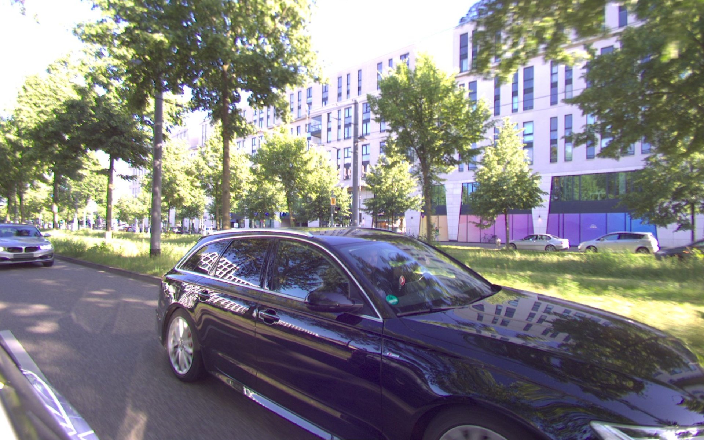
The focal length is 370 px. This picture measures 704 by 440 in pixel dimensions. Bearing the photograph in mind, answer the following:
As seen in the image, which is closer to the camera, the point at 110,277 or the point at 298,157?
the point at 110,277

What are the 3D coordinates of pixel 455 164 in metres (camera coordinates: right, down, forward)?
(5.60, -2.73, 18.80)

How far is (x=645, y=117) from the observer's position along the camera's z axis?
13410 millimetres

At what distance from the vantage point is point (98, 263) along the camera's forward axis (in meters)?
12.2

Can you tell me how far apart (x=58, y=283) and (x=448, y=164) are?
16.5 m

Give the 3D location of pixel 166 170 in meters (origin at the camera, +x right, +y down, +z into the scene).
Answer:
(-18.59, -4.81, 37.74)

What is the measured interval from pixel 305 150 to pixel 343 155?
28775mm

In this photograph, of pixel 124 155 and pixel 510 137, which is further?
pixel 510 137

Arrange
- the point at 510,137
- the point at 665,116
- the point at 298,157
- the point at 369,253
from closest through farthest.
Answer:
the point at 369,253 → the point at 665,116 → the point at 298,157 → the point at 510,137

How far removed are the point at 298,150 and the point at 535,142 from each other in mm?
26733

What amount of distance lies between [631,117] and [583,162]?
24.4 meters

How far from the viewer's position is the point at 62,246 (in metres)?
17.2

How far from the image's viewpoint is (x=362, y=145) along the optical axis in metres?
50.9

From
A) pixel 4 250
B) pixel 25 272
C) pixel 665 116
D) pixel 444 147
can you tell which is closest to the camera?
pixel 25 272

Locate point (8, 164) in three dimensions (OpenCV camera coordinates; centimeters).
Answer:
(-2443, -386, 2648)

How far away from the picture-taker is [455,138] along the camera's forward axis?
17.7m

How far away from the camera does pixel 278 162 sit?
2382 cm

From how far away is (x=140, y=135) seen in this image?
15230mm

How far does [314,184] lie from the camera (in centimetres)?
2540

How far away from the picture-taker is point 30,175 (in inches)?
1234

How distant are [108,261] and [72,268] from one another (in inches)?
43.4

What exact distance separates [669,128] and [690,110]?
1.55 metres

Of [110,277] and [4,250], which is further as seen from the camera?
[4,250]
